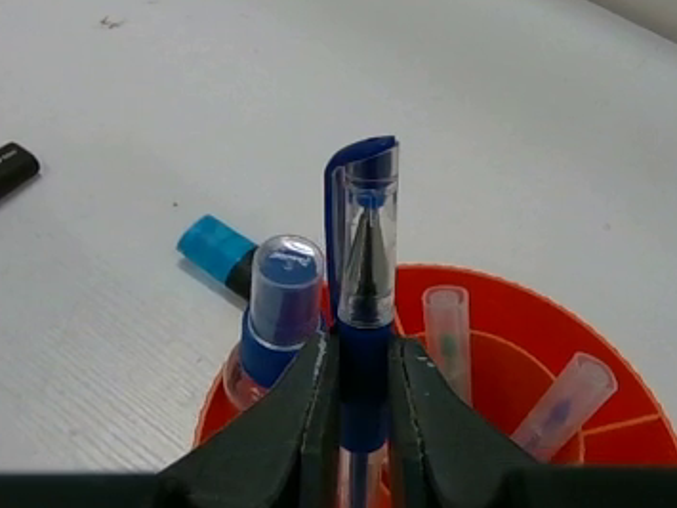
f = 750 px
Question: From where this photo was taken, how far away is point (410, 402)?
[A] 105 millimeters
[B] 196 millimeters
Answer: A

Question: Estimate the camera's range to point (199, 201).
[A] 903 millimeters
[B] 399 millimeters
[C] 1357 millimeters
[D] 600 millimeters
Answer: B

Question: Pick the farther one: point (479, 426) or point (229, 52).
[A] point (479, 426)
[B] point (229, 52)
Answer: B

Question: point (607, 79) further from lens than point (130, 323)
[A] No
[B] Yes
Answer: B

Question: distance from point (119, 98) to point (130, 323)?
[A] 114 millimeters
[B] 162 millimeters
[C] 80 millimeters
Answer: B

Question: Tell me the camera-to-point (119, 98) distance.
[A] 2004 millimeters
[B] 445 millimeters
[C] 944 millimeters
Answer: B

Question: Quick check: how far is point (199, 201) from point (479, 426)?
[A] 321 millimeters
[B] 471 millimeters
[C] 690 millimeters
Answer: A

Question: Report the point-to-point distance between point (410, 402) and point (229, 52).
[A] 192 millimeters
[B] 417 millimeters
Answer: B

